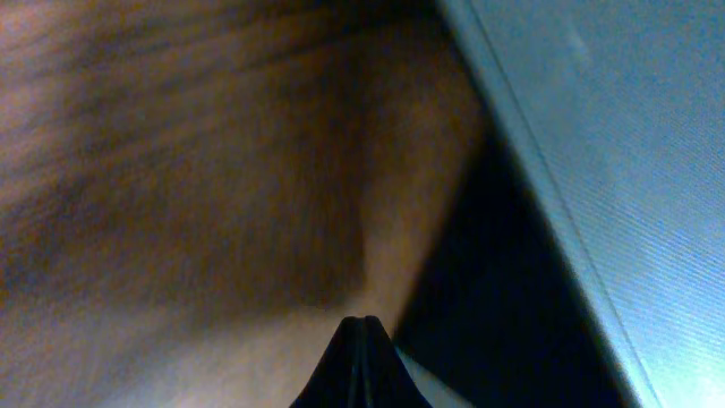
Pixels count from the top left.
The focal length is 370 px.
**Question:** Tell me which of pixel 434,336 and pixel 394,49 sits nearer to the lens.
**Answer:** pixel 394,49

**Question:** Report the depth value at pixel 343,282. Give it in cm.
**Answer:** 10.2 cm

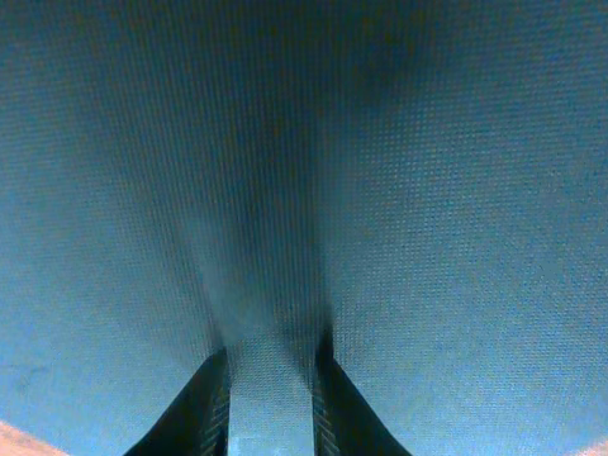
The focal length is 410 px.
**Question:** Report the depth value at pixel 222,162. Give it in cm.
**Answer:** 7.6 cm

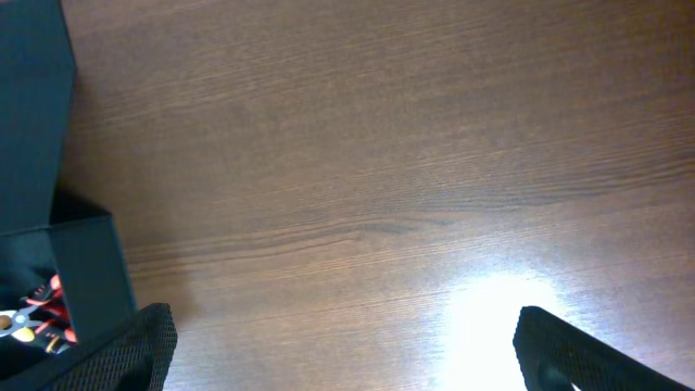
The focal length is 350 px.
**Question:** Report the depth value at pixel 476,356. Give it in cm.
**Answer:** 39.2 cm

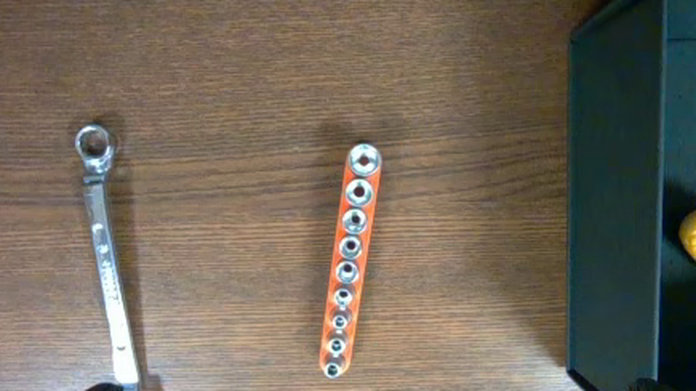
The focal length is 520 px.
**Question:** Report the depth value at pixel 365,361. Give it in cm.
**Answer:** 27.8 cm

